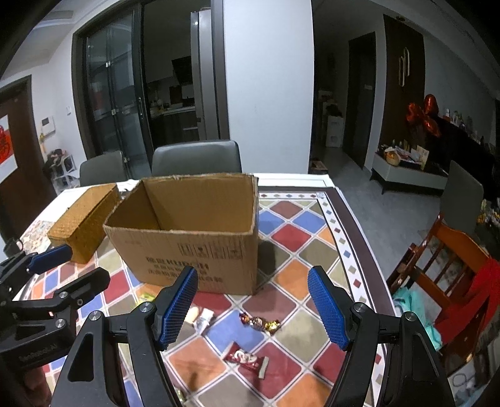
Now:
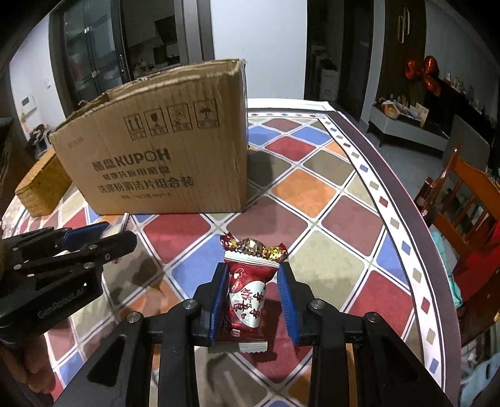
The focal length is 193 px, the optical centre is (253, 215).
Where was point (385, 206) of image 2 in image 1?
[357, 287]
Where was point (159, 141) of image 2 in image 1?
[202, 260]
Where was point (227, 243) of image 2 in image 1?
[243, 318]
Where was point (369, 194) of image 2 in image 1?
[346, 278]
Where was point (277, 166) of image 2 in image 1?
[279, 256]
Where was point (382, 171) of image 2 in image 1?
[362, 254]
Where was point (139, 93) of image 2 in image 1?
[190, 234]
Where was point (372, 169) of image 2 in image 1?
[354, 254]
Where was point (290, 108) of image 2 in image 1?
[294, 186]
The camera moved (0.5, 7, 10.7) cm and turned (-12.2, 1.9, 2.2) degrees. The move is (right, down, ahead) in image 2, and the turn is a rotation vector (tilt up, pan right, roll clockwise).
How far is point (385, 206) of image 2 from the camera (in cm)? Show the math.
Match in image 1: (357, 287)
Lens distortion: too large to triangulate
Depth ~ 21.7 cm
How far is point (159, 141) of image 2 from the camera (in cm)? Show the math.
Match in image 1: (202, 260)
Lens distortion: too large to triangulate
Depth ~ 14.0 cm
